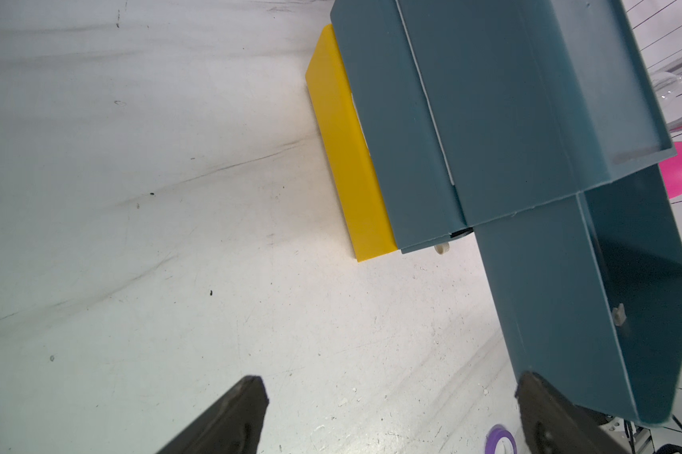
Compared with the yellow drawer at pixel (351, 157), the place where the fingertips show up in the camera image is lower.
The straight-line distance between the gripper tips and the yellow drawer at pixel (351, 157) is 19 cm.
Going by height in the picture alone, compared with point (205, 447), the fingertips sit higher.
